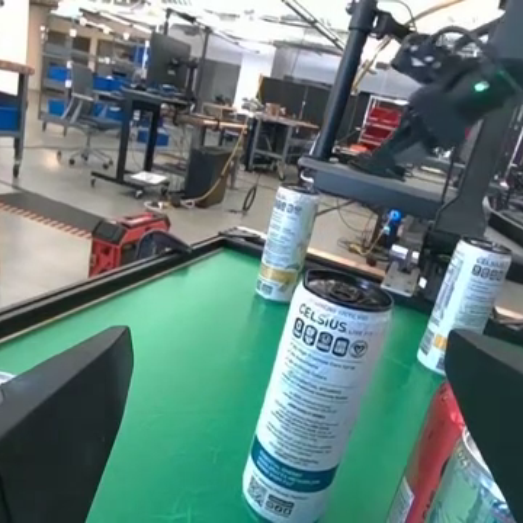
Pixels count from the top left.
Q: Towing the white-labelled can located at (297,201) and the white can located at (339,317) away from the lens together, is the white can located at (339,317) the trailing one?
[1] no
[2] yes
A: [2] yes
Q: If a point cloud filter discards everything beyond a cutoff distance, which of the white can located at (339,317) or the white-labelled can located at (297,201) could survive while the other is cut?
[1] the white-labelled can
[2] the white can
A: [2] the white can
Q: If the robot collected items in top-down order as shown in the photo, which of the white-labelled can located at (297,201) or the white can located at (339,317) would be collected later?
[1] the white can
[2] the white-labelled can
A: [1] the white can
